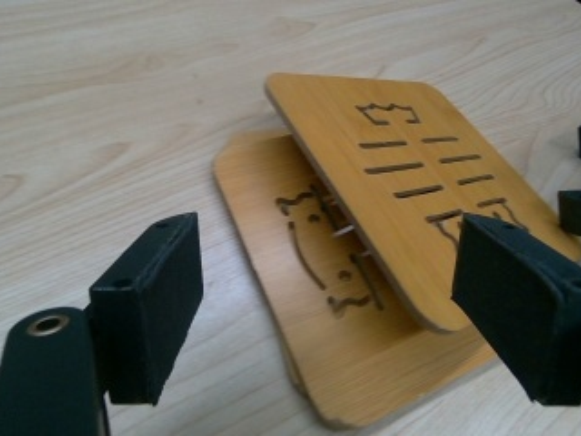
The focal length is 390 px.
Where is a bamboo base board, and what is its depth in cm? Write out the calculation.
Location: (369, 362)
Opposite edges: (221, 190), (420, 397)
Span in pixels = sqrt((420 - 221)^2 + (397 - 190)^2) = 287 px
True span ≈ 12.1 cm
Depth = focal length * true span / span in pixels = 390 * 12.1 / 287 = 16.4 cm
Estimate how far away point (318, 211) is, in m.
0.187
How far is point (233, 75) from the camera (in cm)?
24.3
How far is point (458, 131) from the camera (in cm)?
22.9
